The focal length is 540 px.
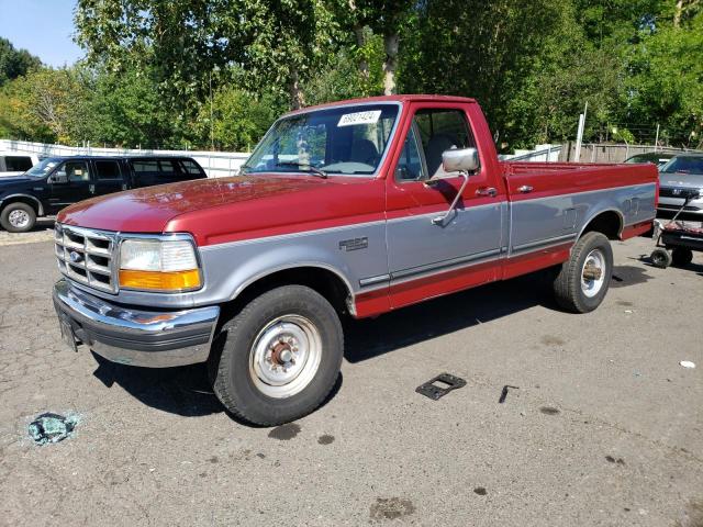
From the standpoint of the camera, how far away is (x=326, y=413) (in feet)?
12.3

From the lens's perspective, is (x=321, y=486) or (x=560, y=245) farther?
(x=560, y=245)

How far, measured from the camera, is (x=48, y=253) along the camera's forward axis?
32.2ft

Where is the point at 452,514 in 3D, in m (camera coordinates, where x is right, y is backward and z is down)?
(0.50, -2.71, 1.25)

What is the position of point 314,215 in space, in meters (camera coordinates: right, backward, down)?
(-0.24, -3.50, -0.31)

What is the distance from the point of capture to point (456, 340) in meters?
5.11

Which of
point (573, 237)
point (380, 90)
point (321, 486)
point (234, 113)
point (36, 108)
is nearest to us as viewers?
point (321, 486)

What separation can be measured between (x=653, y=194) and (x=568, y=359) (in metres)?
2.99

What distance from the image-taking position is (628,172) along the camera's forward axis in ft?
19.8

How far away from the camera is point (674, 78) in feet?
88.8

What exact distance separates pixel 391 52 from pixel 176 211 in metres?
12.6

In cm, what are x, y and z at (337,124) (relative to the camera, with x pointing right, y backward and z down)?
(-11, -439, -112)

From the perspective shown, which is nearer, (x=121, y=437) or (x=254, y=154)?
(x=121, y=437)

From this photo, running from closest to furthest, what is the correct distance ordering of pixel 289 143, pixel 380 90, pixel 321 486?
pixel 321 486
pixel 289 143
pixel 380 90

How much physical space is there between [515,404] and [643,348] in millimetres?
1845

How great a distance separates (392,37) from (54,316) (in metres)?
11.5

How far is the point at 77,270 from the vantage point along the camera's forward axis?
3.69 m

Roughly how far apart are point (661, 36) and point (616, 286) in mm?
28055

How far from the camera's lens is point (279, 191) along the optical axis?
3604 mm

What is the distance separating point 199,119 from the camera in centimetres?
1169

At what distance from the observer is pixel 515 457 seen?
3.20 metres

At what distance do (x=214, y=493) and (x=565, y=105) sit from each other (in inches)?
1058

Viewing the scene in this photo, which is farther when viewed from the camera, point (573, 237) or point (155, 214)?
point (573, 237)
